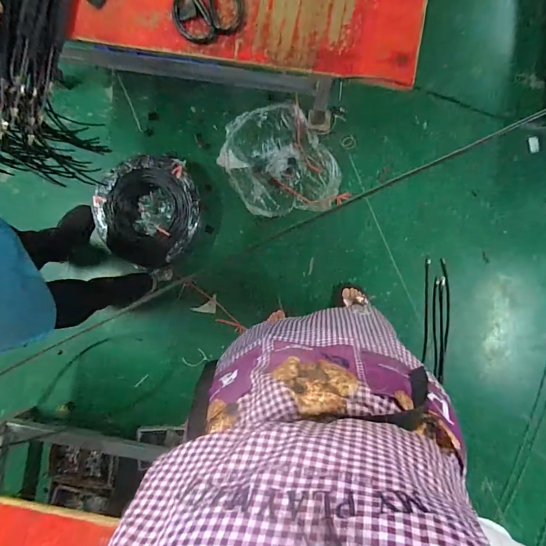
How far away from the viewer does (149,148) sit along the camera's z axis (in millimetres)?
1397

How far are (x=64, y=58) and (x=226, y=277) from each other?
1.03 meters

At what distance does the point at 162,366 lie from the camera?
1357 mm

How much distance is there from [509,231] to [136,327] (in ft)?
4.61

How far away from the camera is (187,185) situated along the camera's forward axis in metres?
1.24

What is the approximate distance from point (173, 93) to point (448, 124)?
102.2 centimetres

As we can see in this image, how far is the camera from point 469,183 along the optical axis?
50.27 inches

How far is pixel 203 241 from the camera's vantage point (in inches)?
52.82

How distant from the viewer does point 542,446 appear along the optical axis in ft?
4.23

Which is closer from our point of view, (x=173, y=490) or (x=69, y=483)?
(x=173, y=490)

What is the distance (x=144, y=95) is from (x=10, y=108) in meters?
0.88

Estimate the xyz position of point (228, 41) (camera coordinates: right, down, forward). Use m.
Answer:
(-0.072, -0.376, 0.577)

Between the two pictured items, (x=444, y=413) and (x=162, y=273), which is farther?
(x=162, y=273)

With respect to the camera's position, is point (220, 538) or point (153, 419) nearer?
point (220, 538)

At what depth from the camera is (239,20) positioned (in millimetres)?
576

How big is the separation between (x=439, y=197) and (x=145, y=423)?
138.1 cm

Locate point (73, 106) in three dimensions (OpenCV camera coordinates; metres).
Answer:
(-0.790, -0.659, 1.411)

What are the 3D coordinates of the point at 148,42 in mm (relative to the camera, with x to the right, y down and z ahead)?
(-205, -381, 587)

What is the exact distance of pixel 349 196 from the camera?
4.294ft

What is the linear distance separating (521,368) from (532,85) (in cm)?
101.9

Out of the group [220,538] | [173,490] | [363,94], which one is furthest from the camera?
[363,94]

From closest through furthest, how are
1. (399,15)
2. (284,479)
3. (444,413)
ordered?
(284,479) < (444,413) < (399,15)

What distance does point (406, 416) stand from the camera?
0.40 m
